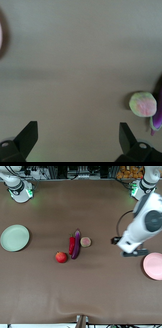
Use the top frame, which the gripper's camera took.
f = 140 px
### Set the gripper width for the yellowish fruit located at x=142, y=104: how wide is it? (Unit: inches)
3.1 inches

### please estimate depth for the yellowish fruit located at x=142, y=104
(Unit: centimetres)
40.1 centimetres

